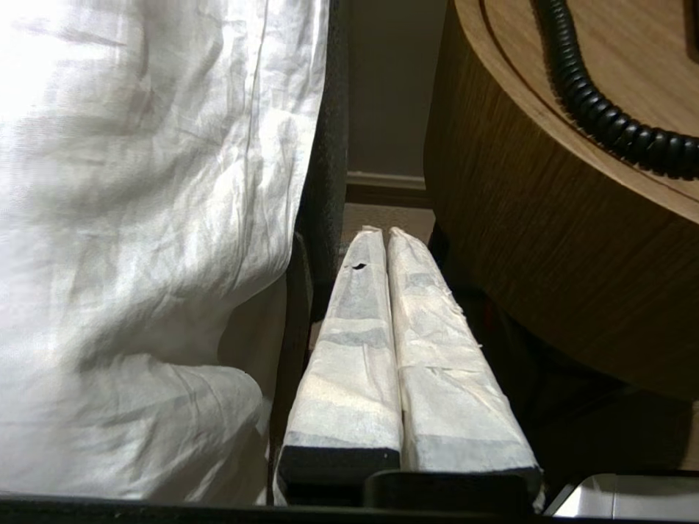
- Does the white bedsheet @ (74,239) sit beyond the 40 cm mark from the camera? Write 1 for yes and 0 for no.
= 0
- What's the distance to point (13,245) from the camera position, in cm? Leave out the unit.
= 15.6
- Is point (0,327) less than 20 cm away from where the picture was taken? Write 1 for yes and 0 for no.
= 1
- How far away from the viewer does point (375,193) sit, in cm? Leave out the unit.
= 103.4
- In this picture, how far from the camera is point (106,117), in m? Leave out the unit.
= 0.185
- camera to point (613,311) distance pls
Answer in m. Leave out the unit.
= 0.291
